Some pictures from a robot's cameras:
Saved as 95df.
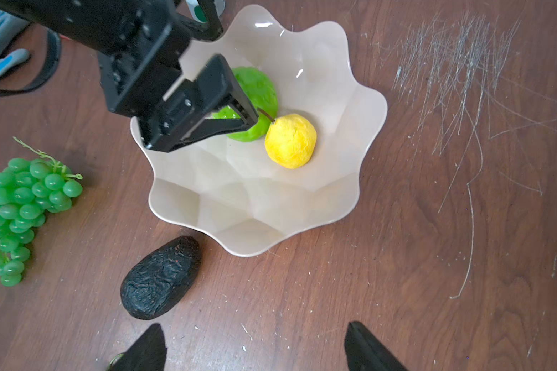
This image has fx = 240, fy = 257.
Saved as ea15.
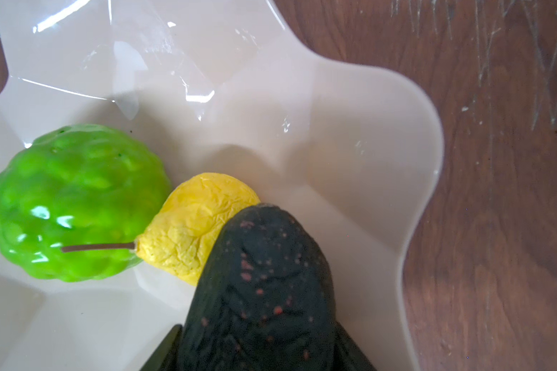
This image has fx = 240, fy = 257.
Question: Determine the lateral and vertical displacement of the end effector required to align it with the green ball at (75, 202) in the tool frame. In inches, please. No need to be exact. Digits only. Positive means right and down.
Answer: [-3, -2]

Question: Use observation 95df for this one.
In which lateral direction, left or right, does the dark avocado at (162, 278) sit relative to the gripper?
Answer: left

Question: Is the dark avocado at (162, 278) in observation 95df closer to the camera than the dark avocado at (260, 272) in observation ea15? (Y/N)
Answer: N

